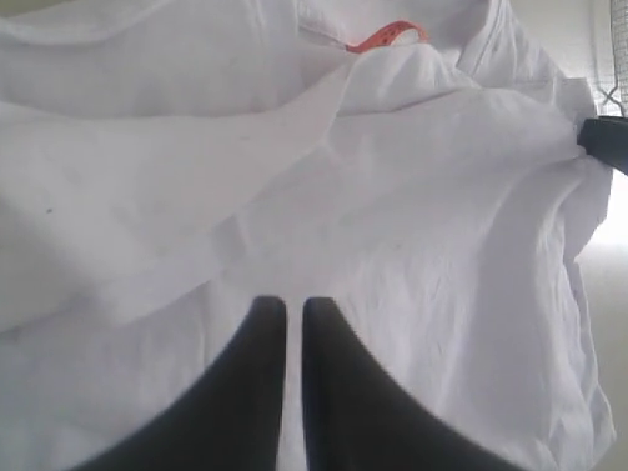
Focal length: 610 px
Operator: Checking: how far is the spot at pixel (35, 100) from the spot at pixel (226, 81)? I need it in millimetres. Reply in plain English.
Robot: It comes to 68 mm.
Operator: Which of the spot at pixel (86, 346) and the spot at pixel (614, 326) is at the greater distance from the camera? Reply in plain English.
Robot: The spot at pixel (614, 326) is farther.
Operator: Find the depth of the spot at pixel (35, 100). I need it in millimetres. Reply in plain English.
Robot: Maybe 171 mm.
